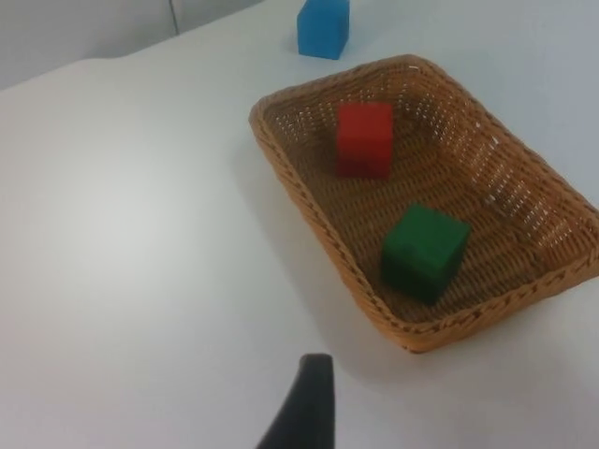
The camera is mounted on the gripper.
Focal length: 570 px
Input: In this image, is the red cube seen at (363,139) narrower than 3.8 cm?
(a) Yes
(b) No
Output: (b) No
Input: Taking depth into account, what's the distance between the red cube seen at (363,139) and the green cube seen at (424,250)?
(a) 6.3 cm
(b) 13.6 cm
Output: (b) 13.6 cm
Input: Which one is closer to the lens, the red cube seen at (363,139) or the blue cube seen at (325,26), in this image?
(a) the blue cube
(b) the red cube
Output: (b) the red cube
